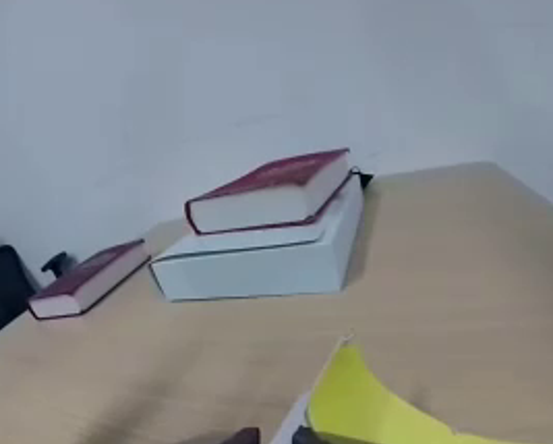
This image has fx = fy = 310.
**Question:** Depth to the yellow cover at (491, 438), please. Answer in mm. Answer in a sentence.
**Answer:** Along the camera's viewing axis, the yellow cover at (491, 438) is 120mm out.

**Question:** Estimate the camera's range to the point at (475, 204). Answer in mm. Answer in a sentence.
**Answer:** The distance from the camera to the point at (475, 204) is 437mm.

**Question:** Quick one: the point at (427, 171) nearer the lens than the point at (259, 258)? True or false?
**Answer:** False.

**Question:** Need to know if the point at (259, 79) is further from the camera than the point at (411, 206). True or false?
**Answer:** True.

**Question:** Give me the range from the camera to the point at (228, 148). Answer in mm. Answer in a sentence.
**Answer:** The z-distance from the camera to the point at (228, 148) is 860mm.

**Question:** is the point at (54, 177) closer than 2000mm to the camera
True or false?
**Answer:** True.

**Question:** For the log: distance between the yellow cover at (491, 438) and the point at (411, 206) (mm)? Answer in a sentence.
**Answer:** The straight-line distance between the yellow cover at (491, 438) and the point at (411, 206) is 417mm.

